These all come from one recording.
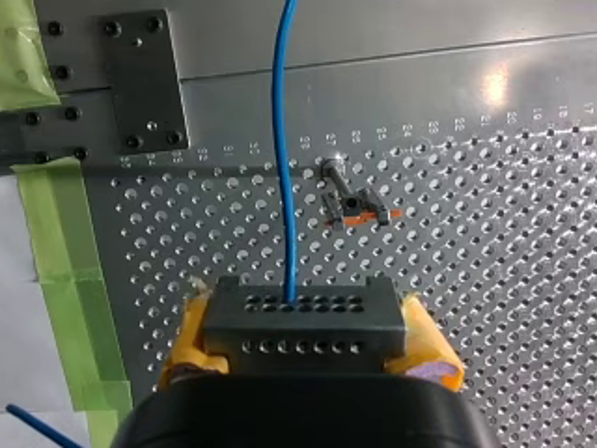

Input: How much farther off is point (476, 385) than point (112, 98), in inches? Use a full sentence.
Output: Along the depth axis, point (476, 385) lies beyond point (112, 98) by 3 in.
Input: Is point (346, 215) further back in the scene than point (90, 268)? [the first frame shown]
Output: No.
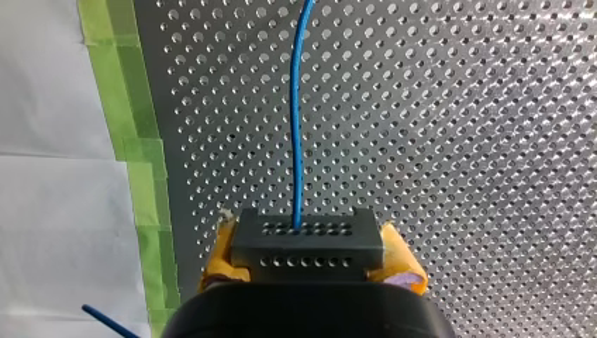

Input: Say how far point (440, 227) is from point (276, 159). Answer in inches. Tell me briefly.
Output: As the crow flies, point (440, 227) to point (276, 159) is 8 in.
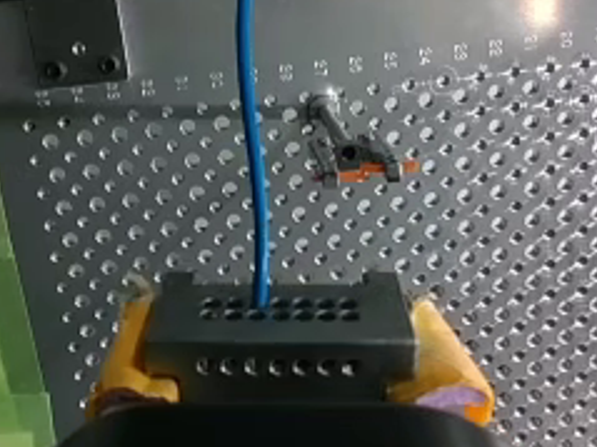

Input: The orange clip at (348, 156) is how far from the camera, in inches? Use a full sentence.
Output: The orange clip at (348, 156) is at a depth of 13 in.
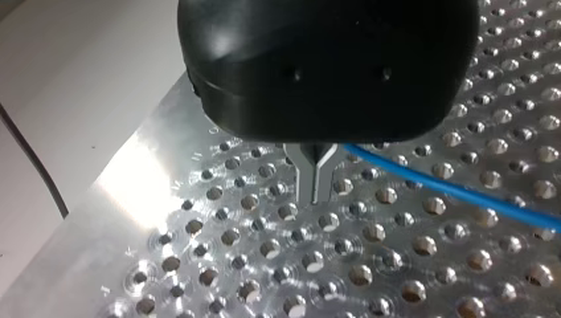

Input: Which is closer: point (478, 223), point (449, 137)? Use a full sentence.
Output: Of point (478, 223) and point (449, 137), the lower depth value goes to point (478, 223).
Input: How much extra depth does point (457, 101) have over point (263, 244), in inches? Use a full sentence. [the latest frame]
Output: Compared with point (263, 244), point (457, 101) is farther from the lens by 1 in.
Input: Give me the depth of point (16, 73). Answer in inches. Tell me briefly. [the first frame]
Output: The depth of point (16, 73) is 16 in.
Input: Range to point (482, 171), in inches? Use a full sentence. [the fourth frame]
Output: The estimated depth of point (482, 171) from the camera is 7 in.
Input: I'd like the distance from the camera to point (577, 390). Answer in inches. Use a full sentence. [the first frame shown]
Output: Seen from the camera, point (577, 390) lies at a depth of 20 in.
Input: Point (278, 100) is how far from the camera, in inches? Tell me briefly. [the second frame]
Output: Looking through the camera, point (278, 100) is about 17 in away.
